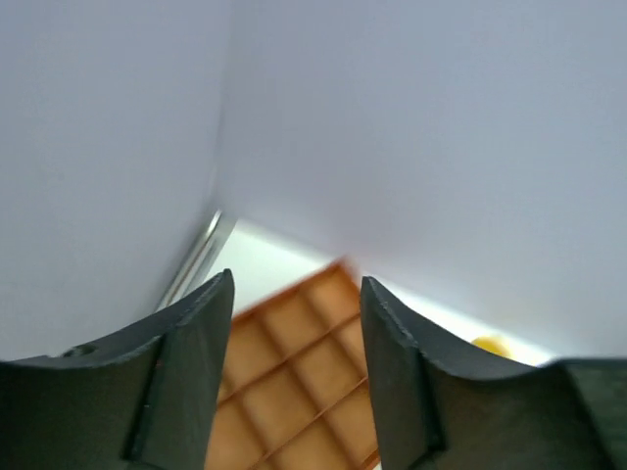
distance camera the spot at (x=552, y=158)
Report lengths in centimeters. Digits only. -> 42.5
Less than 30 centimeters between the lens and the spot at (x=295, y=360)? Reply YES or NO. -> NO
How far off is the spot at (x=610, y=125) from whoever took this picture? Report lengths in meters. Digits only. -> 0.381
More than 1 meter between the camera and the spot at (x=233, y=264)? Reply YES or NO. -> NO
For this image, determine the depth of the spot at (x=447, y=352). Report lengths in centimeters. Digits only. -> 7.6
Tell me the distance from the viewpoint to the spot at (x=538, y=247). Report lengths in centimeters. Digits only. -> 53.2
